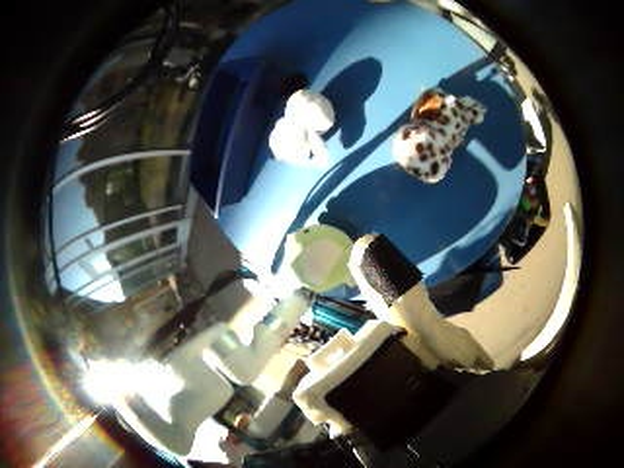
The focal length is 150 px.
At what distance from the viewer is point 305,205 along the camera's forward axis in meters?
0.33

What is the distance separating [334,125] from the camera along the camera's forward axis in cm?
25.0

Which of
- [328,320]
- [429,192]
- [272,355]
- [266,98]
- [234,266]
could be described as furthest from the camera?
[234,266]

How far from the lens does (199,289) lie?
3.46 meters

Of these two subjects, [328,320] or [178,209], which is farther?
[178,209]

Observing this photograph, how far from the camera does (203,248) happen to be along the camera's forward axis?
243.4 centimetres

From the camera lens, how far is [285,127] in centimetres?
22.2

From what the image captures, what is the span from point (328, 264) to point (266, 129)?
34.4 cm

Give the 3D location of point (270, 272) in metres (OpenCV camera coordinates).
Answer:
(-0.135, 0.136, 0.467)

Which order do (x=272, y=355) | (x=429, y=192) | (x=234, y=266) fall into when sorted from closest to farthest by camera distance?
(x=429, y=192) → (x=272, y=355) → (x=234, y=266)

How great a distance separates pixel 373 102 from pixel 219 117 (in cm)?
44.8

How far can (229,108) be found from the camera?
0.34 meters

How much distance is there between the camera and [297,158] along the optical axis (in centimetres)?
25.2

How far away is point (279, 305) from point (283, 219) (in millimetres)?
271

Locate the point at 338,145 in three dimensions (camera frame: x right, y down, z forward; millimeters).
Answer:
(51, -163, 260)

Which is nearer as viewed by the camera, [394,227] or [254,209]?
[394,227]

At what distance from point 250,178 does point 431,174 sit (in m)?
0.41

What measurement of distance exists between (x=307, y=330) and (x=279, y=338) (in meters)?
0.36

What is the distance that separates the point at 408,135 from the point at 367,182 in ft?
0.38

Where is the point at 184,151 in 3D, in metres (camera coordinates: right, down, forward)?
(-1.553, -0.967, 1.307)

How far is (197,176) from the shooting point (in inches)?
16.61

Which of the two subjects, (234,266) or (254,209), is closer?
(254,209)

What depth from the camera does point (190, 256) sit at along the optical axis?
3089 millimetres
